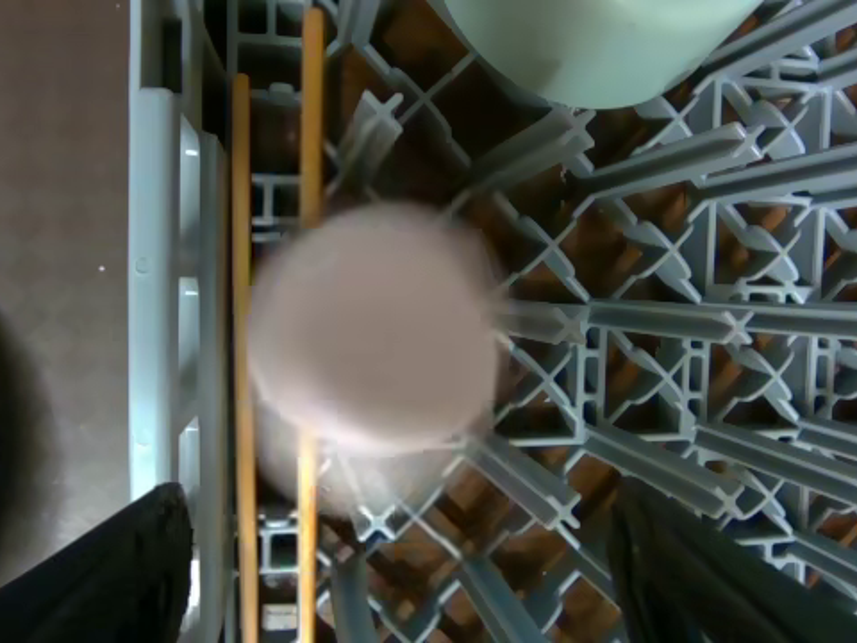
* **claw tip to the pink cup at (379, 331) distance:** 5.0 centimetres
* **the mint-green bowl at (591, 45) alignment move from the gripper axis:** 5.9 centimetres right / 7.4 centimetres up
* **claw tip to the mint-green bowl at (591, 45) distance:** 15.1 centimetres
